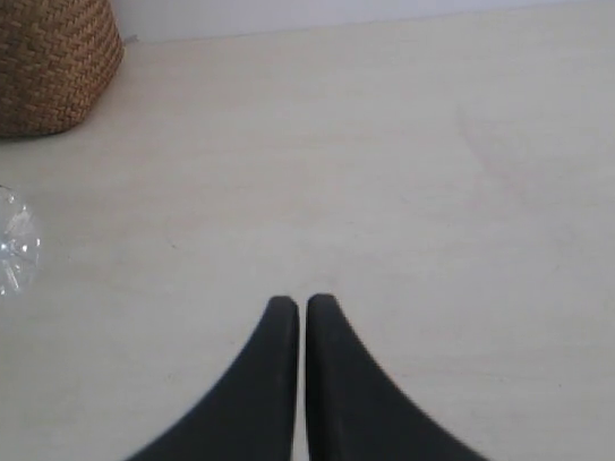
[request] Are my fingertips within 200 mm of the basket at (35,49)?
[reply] No.
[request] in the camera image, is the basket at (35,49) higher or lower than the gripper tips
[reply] Higher.
